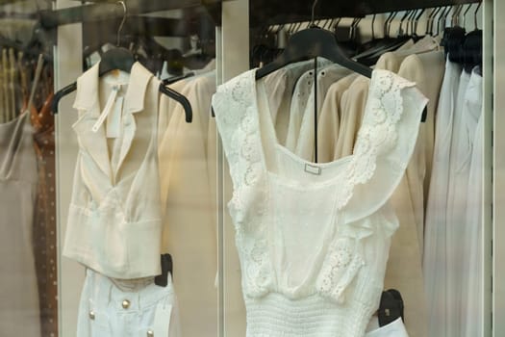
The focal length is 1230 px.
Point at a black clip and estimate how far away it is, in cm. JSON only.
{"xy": [391, 307], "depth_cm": 232.0}
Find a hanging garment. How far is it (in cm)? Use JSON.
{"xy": [115, 176], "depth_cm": 262.6}
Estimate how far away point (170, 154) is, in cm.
266.3
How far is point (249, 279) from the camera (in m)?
2.394
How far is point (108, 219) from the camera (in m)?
2.639
